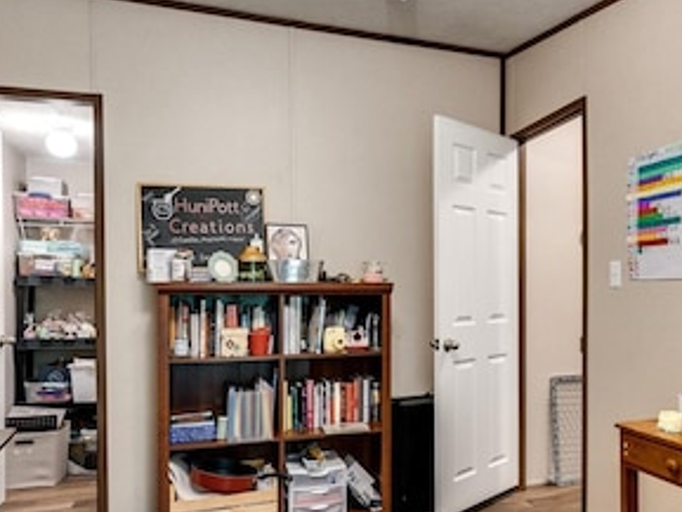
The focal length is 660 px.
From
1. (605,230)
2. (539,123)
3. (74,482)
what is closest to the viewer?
(605,230)

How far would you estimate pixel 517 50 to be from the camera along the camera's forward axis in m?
3.74

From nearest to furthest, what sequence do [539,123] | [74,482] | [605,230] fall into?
1. [605,230]
2. [539,123]
3. [74,482]

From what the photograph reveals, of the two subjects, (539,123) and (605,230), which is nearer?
(605,230)

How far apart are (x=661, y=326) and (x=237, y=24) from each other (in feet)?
8.16

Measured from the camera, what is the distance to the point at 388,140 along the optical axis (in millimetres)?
3669

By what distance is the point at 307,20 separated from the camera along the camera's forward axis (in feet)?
11.5

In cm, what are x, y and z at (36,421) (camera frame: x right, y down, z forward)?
(-183, 103, 435)

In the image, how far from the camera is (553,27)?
333 centimetres

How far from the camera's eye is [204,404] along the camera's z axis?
3.41 meters

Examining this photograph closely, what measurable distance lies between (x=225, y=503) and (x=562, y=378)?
207cm

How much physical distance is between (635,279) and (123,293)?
235cm

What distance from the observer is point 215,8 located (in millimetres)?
3411

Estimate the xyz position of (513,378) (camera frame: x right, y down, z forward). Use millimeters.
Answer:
(1016, 719, 3718)

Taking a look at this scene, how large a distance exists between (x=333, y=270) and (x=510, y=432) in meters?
1.42

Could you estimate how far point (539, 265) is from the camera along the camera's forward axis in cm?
384

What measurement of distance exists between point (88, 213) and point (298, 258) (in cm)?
252

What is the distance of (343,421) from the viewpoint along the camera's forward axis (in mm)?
3343

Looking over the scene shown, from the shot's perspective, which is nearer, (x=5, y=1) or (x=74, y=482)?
(x=5, y=1)

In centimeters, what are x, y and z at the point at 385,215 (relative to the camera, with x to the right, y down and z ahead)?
(27, -21, 366)

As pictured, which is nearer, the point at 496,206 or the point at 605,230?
the point at 605,230

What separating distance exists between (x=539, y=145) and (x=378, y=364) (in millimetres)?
1671

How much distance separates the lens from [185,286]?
3.09 metres
